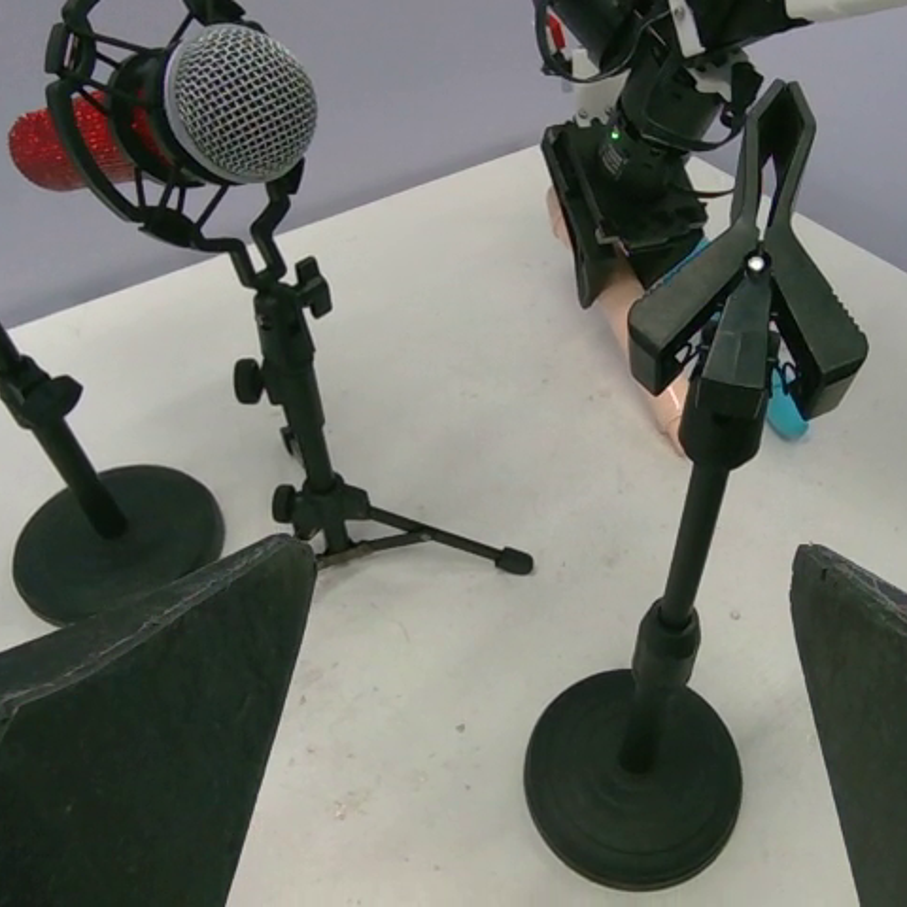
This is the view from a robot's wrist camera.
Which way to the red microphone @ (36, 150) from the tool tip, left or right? left
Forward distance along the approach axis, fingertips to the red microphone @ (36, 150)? approximately 11.2 inches
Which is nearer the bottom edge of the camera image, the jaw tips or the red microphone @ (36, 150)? the jaw tips
